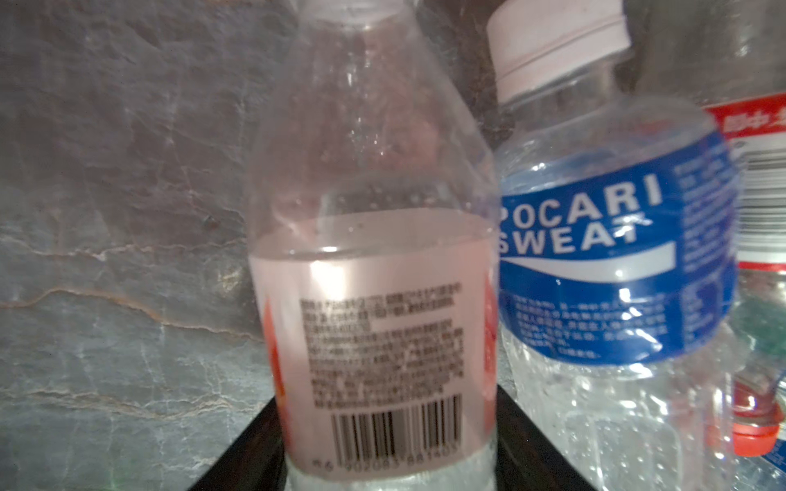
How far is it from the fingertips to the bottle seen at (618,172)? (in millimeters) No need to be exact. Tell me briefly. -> 89 mm, roughly.
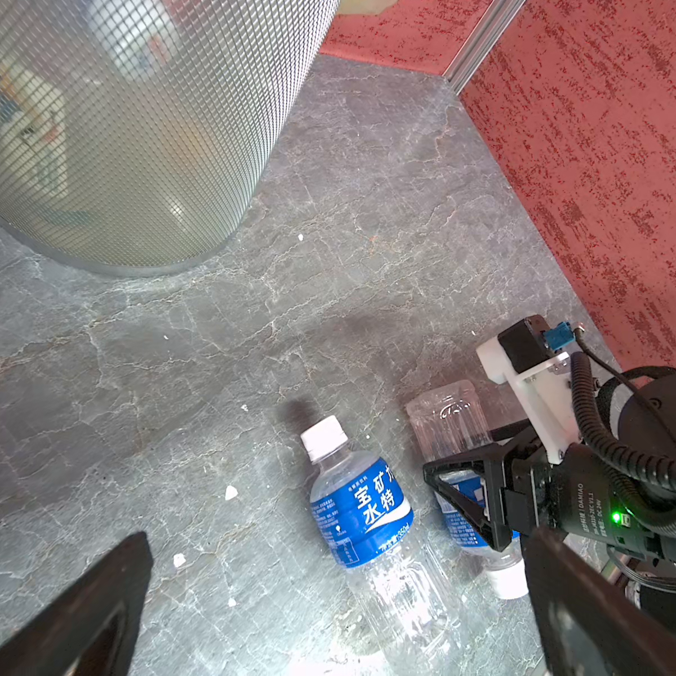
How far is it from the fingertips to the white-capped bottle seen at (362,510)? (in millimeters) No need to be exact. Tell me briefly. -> 166 mm, roughly.
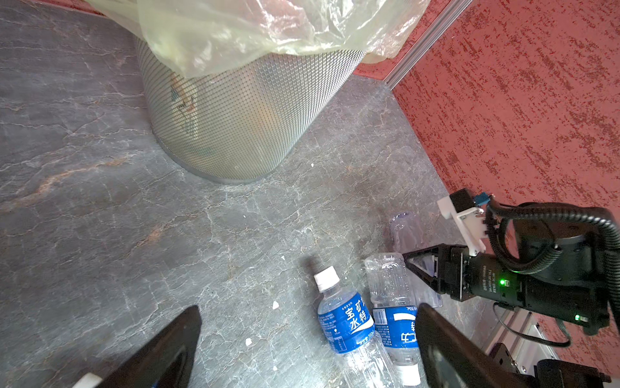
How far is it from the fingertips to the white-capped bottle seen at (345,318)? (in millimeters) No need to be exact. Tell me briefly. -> 198 mm, roughly.
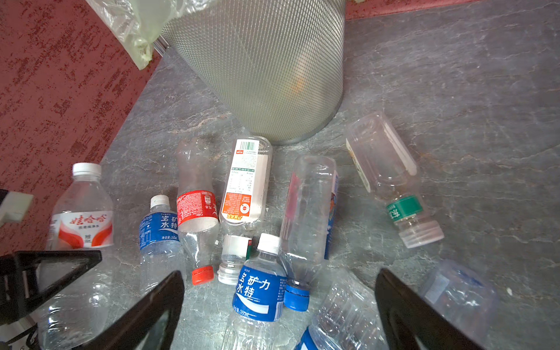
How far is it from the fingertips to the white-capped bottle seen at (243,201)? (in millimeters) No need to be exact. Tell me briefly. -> 195 mm, roughly.
